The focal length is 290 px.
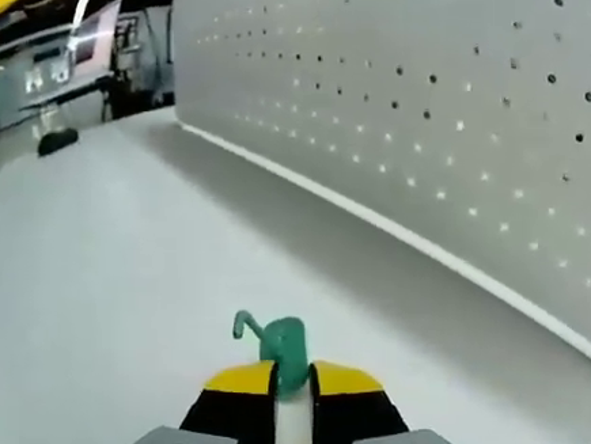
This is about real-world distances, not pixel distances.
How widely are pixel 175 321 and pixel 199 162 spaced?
0.235 metres

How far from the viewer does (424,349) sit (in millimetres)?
138

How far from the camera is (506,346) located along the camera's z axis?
0.437 feet

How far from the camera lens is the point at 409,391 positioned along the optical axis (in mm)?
117

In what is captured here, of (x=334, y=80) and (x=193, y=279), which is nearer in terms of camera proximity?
(x=193, y=279)

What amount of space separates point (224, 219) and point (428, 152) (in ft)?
0.551

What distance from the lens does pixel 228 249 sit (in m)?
0.204

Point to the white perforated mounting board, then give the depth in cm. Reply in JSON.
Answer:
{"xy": [477, 97], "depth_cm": 14.1}

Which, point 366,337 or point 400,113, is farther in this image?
point 400,113

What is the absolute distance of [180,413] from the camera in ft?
0.337

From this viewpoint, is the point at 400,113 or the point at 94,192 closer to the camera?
the point at 400,113

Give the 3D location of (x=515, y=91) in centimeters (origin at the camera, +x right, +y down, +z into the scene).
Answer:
(13.0, -7.8, 12.0)

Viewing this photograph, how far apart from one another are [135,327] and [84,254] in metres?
0.096

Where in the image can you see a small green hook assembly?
(277,338)

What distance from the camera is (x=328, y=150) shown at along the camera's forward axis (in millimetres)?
252

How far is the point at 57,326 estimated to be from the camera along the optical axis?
0.416 ft

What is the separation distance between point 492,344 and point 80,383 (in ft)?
0.784

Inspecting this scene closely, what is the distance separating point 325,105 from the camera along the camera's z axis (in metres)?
0.234

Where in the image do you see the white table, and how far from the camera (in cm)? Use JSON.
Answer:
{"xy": [84, 300], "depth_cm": 14.8}

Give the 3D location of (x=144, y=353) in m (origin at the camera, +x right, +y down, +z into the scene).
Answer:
(-0.080, 0.070, 0.127)
